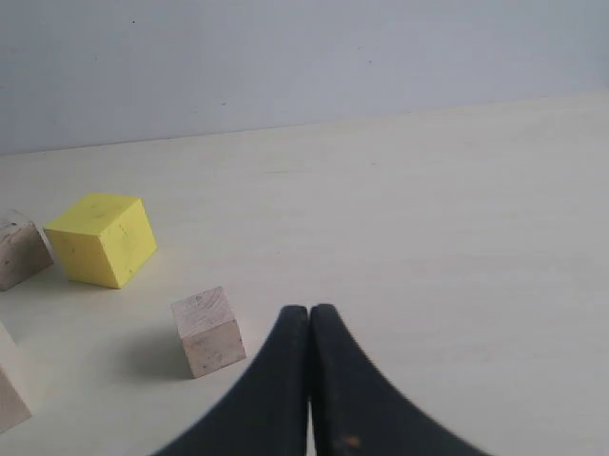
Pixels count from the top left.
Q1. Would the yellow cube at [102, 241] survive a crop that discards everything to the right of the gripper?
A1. yes

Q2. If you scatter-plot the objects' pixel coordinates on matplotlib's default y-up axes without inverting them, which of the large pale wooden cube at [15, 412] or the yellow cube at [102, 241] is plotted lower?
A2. the yellow cube

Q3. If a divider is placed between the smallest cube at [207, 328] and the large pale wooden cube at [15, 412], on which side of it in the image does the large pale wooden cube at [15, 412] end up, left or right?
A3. left

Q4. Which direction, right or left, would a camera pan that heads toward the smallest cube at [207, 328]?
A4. left

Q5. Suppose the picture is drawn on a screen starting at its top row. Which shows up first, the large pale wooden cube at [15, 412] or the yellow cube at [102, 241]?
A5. the yellow cube

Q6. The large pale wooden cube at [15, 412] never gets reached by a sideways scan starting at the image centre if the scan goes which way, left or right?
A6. right

